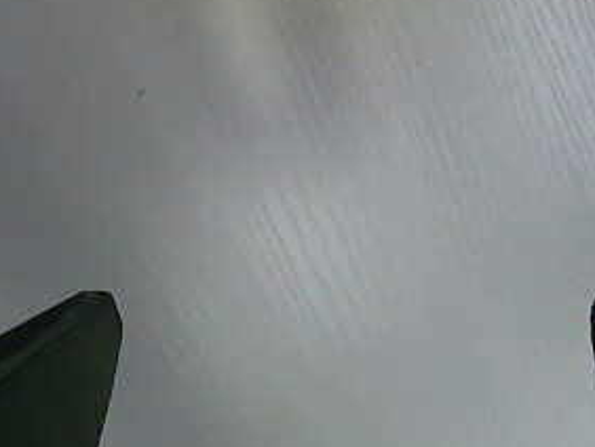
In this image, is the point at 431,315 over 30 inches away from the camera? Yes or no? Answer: No.
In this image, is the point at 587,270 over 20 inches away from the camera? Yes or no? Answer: No.
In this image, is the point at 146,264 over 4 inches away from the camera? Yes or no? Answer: Yes.
